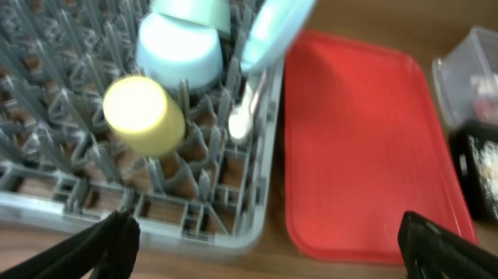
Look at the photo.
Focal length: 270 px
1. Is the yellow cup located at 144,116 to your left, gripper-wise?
yes
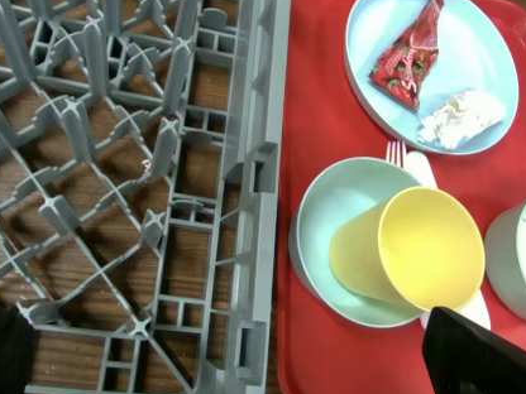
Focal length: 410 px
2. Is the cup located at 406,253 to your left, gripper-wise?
no
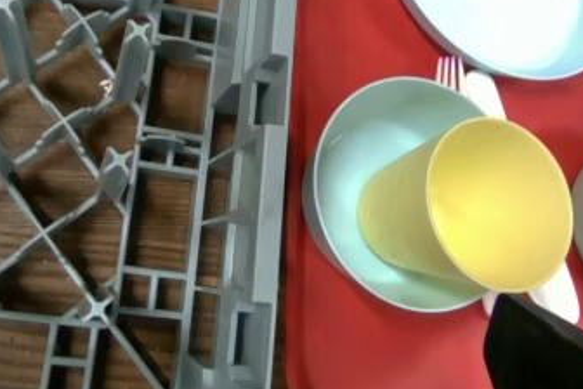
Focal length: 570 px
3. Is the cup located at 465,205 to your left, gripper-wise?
no
